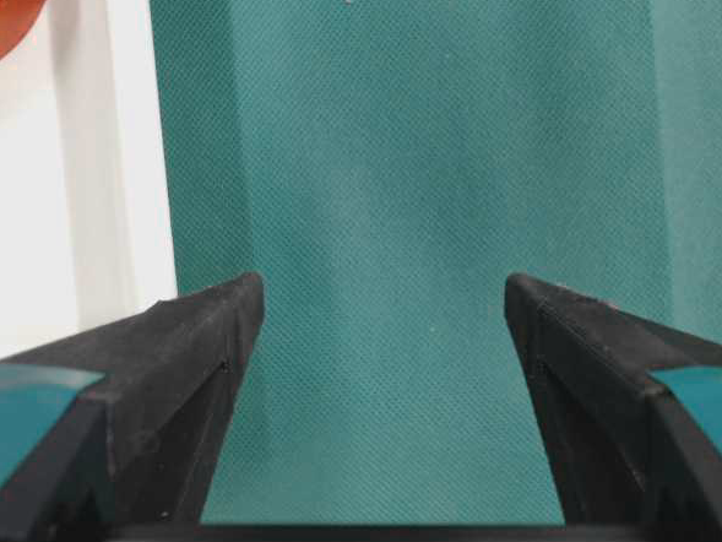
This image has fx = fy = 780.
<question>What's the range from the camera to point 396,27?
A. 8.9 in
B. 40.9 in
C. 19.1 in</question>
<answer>A</answer>
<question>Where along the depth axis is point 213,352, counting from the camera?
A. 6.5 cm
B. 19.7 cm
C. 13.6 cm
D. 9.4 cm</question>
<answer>C</answer>
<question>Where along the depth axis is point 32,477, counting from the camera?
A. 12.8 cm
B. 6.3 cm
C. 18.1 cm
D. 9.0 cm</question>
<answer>D</answer>
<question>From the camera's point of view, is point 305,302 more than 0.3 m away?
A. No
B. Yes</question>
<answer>A</answer>
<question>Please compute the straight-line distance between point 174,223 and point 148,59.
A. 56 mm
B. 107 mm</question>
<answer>A</answer>
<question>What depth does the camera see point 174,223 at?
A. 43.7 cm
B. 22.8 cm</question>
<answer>B</answer>
